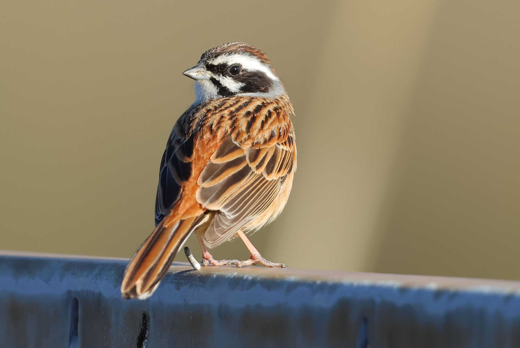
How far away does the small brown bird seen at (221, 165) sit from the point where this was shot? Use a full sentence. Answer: Seen from the camera, the small brown bird seen at (221, 165) lies at a depth of 0.395m.
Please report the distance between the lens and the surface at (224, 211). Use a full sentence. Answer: Looking through the camera, the surface at (224, 211) is about 0.383m away.
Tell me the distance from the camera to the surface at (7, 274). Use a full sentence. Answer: Judging by eye, the surface at (7, 274) is 0.306m from the camera.
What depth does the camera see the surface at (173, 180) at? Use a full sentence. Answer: In this image, the depth of the surface at (173, 180) is roughly 0.387m.
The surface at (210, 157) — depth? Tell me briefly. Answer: The depth of the surface at (210, 157) is 0.398m.
